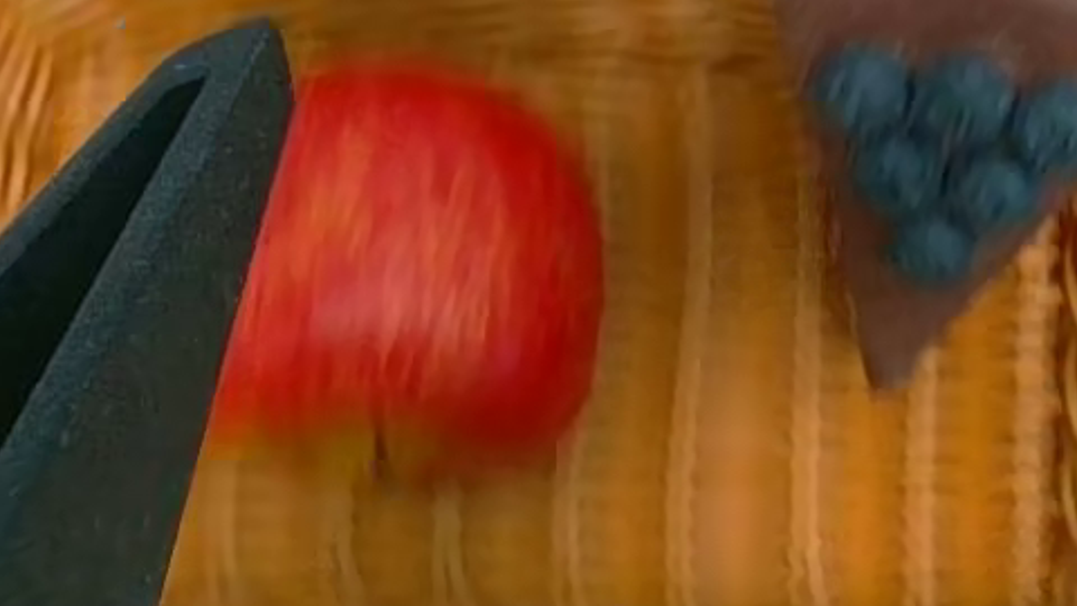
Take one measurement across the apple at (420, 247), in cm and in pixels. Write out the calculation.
Physical size ≈ 6.0 cm
Edge pixels: (401, 427), (440, 72)
Size in the image = √((440 − 401)² + (427 − 72)²) = 357 px
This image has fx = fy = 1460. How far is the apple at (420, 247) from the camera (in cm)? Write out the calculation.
Distance = focal length × physical size ÷ size in the image = 1460 × 6.0 ÷ 357 = 24.5 cm
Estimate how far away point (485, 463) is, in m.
0.299
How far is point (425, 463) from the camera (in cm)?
29.7
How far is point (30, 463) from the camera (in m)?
0.074
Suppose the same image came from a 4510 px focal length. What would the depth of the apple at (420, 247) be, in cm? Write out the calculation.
Distance = focal length × physical size ÷ size in the image = 4510 × 6.0 ÷ 357 = 75.8 cm
